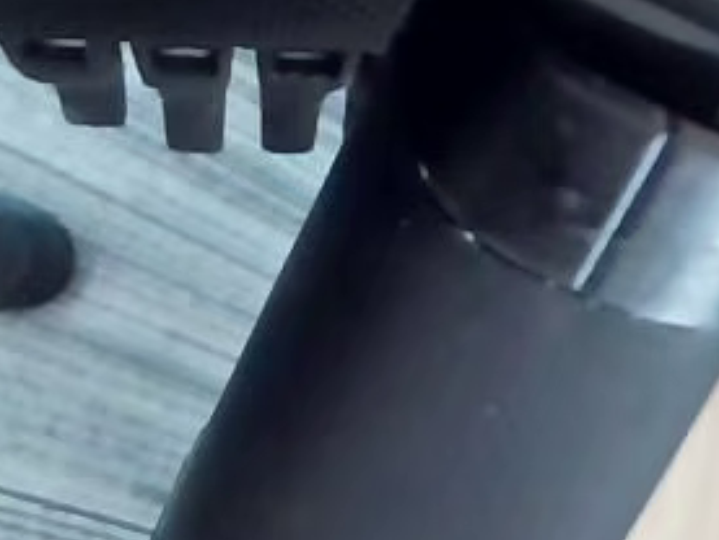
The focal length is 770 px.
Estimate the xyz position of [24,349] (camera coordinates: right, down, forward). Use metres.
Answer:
(-0.200, 0.048, 0.450)

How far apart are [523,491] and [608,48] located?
0.098ft

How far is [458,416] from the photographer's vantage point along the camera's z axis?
0.052 metres

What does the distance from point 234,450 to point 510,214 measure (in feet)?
0.087

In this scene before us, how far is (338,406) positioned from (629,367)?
0.064 ft

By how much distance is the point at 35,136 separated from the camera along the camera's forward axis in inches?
18.18

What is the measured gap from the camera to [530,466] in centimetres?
5.4

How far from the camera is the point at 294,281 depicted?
0.058 m

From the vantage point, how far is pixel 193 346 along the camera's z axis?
0.509 m

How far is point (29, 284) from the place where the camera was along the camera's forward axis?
1.443 ft

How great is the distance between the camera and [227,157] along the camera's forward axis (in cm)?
53.1

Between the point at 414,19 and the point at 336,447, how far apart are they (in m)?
0.030

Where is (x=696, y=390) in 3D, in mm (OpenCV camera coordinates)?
(23, 8, 55)

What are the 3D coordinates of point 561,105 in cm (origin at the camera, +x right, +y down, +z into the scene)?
(1.2, -1.0, 4.7)

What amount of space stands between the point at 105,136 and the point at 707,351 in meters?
0.478

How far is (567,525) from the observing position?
0.184ft

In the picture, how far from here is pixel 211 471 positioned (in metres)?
0.059

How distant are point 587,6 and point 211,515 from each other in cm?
4.4
